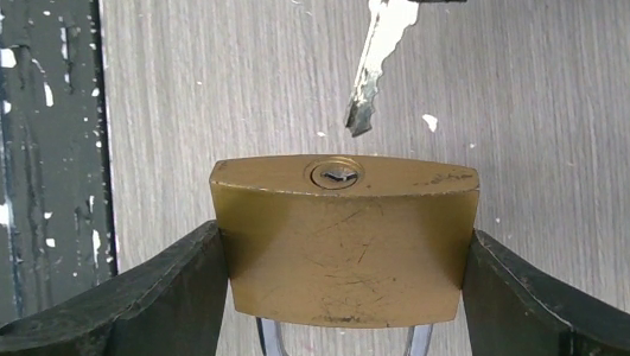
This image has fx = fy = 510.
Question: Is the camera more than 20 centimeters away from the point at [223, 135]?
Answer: Yes

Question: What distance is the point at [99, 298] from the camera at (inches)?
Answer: 3.7 inches

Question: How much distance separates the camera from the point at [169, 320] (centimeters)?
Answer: 10.3 centimeters

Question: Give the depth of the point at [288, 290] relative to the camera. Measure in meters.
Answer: 0.143 meters

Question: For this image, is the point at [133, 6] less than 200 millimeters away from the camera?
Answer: No

